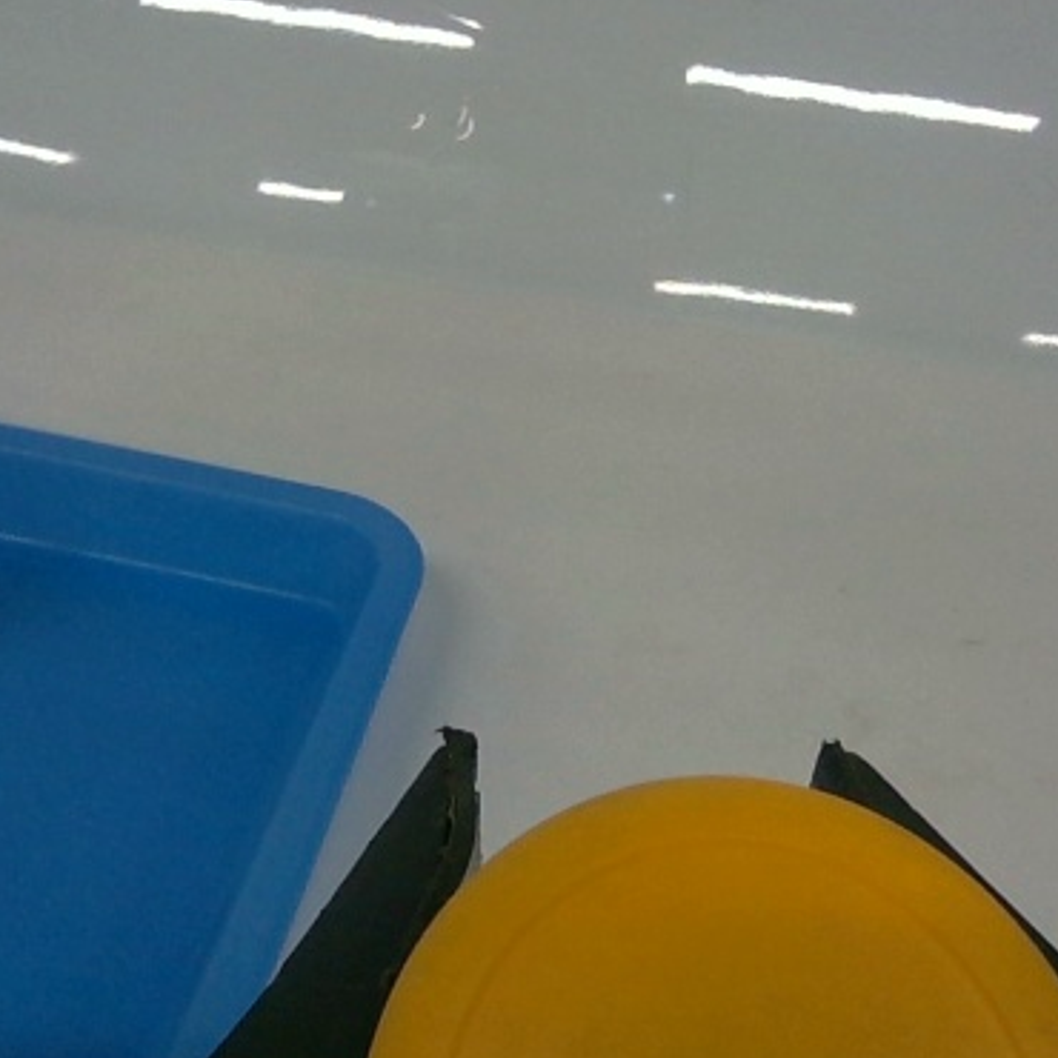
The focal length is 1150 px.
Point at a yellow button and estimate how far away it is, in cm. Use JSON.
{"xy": [727, 982], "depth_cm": 6.4}
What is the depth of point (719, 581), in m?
0.407
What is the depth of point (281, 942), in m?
0.246
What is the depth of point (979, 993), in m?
0.066
